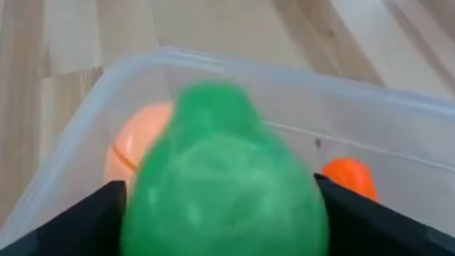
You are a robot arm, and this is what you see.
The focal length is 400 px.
Tell me how far the end effector's fingertips are from the light green toy. I need it in centimetres. Digits only. 3.9
